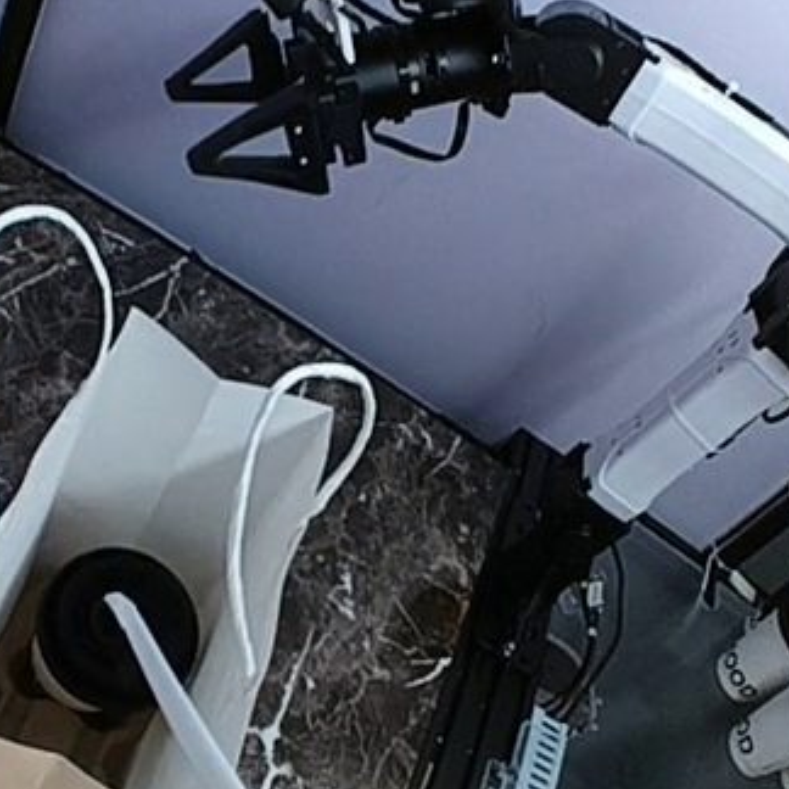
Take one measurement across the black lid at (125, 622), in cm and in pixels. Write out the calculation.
True size ≈ 8.1 cm
Edge pixels: (62, 686), (172, 575)
Size in pixels = √((172 - 62)² + (686 - 575)²) = 156 px
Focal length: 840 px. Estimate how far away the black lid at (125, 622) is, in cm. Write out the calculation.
Distance from the camera = focal length × true size / size in pixels = 840 × 8.1 / 156 = 43.6 cm
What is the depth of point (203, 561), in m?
0.421
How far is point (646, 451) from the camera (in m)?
0.603
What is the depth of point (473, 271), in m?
0.831
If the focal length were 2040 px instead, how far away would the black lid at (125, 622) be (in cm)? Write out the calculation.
Distance from the camera = focal length × true size / size in pixels = 2040 × 8.1 / 156 = 105.9 cm
